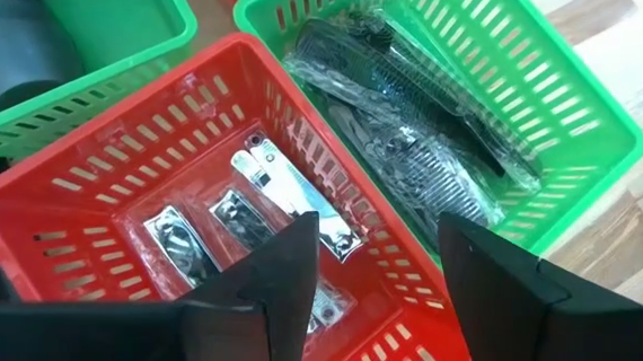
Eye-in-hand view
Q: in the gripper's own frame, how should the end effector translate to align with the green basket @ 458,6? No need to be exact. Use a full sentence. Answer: For a straight-on approach to the green basket @ 458,6, shift the end effector 4 cm to the right and 7 cm up.
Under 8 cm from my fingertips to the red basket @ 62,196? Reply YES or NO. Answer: NO
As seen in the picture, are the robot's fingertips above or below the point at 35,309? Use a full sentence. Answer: In the picture, the robot's fingertips are above the point at 35,309.
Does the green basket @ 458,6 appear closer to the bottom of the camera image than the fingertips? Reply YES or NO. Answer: NO.
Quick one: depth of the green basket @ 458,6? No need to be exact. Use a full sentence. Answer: The camera is separated from the green basket @ 458,6 by 19 cm.
